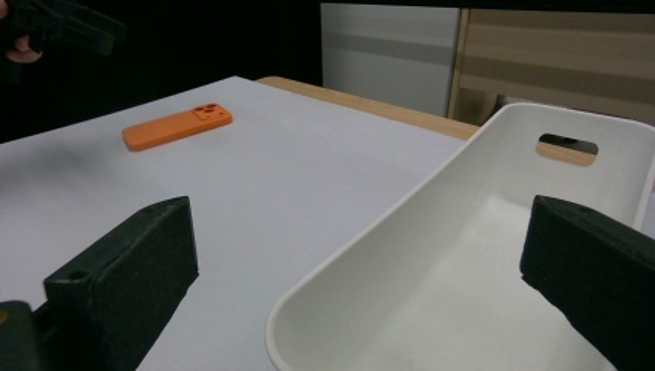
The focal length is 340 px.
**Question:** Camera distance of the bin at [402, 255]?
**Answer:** Around 19.9 cm.

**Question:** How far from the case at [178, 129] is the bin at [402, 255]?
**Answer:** Around 40.2 cm.

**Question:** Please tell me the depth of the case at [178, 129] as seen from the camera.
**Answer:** Around 48.1 cm.

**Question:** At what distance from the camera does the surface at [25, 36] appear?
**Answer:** Around 36.4 cm.

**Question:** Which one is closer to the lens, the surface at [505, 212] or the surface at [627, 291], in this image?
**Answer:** The surface at [627, 291].

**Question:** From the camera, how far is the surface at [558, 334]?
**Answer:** Around 20.3 cm.

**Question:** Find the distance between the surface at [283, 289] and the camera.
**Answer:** Around 24.8 cm.

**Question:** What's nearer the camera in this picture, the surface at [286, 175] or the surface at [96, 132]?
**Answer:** The surface at [286, 175].

